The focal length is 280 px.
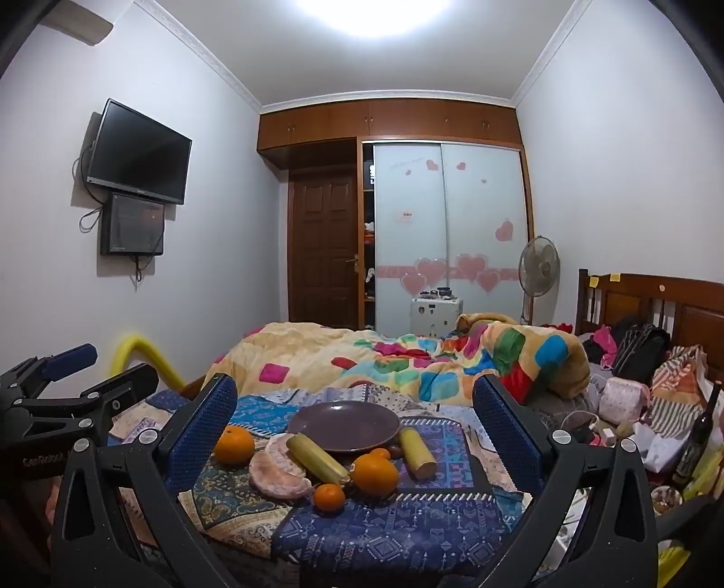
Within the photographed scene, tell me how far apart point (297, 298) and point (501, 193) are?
237.0cm

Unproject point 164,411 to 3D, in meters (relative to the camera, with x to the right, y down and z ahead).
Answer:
(-0.529, 0.312, 0.605)

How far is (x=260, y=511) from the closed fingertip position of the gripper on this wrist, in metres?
0.266

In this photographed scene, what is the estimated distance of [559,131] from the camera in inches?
51.72

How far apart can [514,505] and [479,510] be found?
0.160 feet

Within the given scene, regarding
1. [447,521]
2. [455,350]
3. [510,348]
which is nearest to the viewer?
[447,521]

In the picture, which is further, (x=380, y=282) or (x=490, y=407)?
(x=380, y=282)

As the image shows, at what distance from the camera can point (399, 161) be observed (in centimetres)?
223.3

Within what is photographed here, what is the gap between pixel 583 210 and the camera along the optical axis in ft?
4.135

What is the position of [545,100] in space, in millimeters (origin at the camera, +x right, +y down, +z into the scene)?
(1477, -1541, 1341)

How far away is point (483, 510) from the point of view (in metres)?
0.236

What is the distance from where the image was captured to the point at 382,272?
2361 mm

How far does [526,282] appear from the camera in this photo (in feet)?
5.427

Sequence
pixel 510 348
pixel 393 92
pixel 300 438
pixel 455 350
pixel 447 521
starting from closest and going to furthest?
pixel 447 521, pixel 300 438, pixel 510 348, pixel 455 350, pixel 393 92

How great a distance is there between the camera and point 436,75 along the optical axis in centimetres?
175.5

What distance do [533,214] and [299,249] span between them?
2.440 meters

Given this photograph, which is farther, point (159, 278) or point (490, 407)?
point (159, 278)

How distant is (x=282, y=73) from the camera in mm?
1741

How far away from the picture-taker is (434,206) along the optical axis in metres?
2.220

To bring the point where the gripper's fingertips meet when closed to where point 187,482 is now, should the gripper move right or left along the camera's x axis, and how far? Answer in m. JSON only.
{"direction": "left", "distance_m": 0.053}

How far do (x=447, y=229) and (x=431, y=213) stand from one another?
190 mm

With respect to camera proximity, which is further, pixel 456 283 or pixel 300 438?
pixel 456 283

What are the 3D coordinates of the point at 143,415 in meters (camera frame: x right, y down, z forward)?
(-0.563, 0.308, 0.544)

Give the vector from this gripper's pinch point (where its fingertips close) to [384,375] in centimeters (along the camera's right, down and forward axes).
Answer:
(9.3, 19.6, 71.8)

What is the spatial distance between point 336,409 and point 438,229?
2.023m

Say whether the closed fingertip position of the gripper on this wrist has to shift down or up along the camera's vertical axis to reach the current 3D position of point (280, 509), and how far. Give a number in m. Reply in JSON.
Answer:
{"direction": "down", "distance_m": 0.212}

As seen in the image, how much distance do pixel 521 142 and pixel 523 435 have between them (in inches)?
112.85
